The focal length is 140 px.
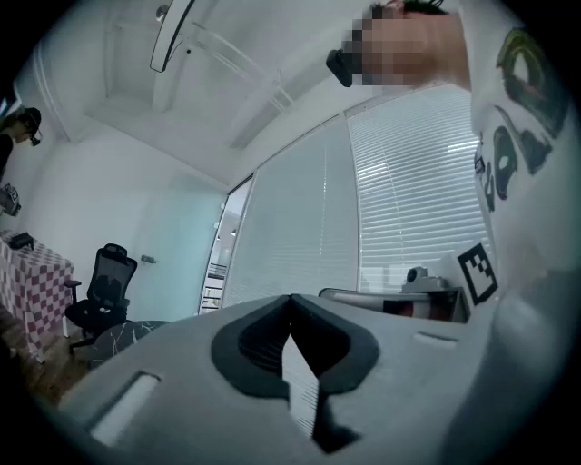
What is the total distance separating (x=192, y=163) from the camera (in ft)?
6.17

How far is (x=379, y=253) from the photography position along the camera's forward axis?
0.46 metres

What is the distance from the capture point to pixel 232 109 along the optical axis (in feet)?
5.93

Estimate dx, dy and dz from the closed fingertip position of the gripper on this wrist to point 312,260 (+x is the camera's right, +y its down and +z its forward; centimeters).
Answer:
(10.5, 10.2, 53.8)

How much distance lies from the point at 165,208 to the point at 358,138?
7.640ft

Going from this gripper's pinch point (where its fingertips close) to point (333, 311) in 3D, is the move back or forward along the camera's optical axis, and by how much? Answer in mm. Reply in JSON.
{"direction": "back", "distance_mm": 34}

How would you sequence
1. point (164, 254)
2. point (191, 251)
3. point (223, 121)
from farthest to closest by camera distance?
1. point (223, 121)
2. point (191, 251)
3. point (164, 254)

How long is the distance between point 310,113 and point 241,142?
1.80 m

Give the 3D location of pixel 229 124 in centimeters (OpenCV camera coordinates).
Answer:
(-113.1, -195.0, 209.4)

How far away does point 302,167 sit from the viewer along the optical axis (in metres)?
0.97

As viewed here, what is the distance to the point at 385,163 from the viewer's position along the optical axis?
54.2 cm

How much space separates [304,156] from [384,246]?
0.88 meters

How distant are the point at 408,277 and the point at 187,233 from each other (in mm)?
2283

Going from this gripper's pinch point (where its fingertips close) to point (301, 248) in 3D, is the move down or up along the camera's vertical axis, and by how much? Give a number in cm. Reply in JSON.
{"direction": "down", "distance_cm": 5.4}

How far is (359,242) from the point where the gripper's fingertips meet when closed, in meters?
0.50

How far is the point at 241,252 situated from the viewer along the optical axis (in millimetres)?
1162

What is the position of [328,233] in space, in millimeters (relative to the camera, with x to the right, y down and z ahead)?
(186, 27, 642)

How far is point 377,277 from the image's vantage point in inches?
17.06

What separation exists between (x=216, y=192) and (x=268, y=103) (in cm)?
170.0

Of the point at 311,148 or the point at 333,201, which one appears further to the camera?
the point at 311,148

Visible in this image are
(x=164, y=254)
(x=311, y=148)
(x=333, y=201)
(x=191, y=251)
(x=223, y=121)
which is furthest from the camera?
(x=223, y=121)

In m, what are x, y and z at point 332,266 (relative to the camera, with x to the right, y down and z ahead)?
(0.189, 0.167, 0.570)

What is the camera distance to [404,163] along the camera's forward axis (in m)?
0.47

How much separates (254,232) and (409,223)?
102.2 cm

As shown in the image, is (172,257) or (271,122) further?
(271,122)

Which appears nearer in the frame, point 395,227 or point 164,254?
point 395,227

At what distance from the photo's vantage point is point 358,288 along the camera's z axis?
0.47m
